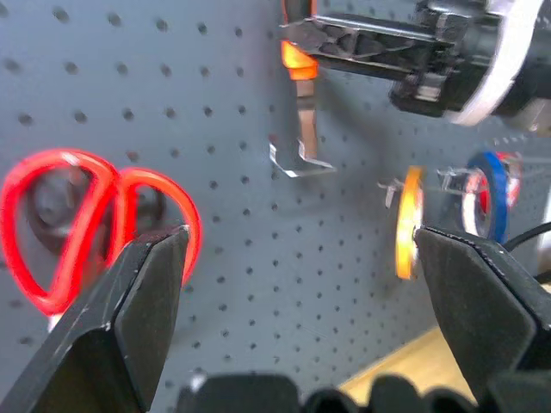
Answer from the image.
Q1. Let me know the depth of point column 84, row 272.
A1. Point column 84, row 272 sits about 0.168 m away.

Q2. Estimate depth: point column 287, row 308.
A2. Looks like 0.297 m.

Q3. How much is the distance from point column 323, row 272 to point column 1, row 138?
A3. Estimated: 0.248 m.

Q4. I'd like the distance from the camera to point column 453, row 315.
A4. Looks like 0.086 m.

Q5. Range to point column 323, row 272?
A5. Estimated at 0.309 m.

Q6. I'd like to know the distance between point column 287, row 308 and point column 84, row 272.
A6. That's roughly 0.176 m.

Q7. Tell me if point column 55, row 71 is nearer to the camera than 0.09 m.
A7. No

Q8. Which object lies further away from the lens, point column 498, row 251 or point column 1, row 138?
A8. Point column 1, row 138 is deeper.

